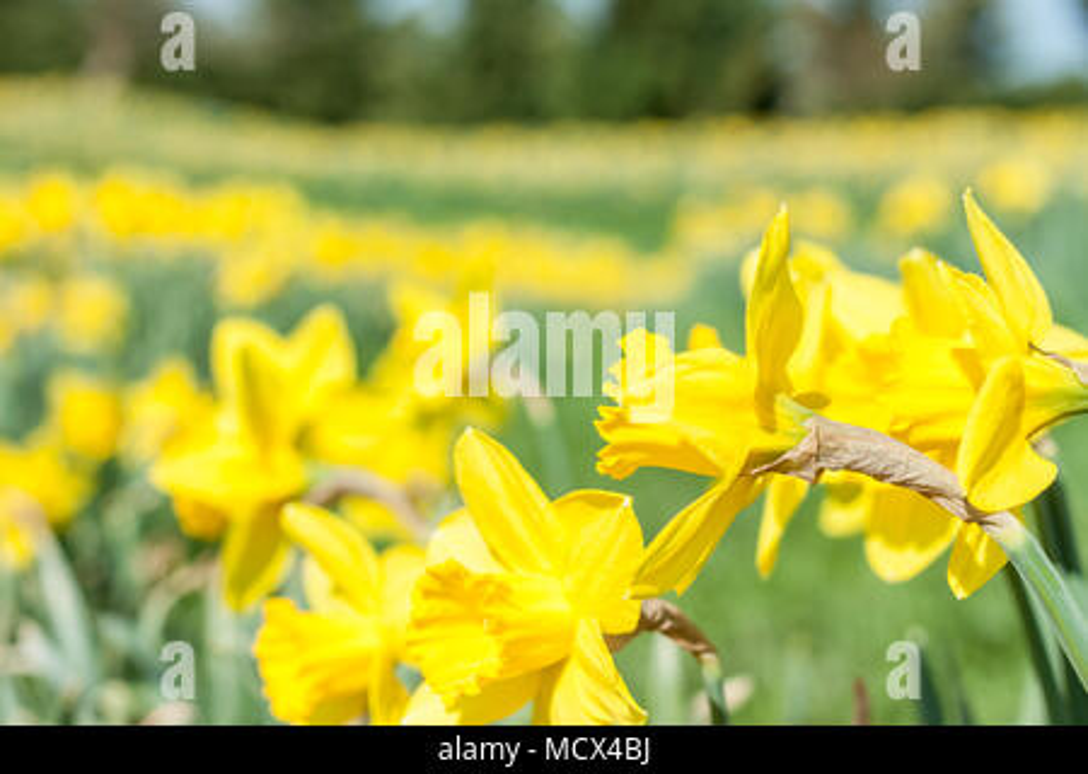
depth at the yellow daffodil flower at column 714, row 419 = 35.4 centimeters
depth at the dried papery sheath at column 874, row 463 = 33.7 centimeters
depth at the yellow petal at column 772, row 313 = 35.7 centimeters
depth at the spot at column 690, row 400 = 35.3 centimeters
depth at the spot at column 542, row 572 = 38.2 centimeters
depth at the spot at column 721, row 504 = 34.5 centimeters
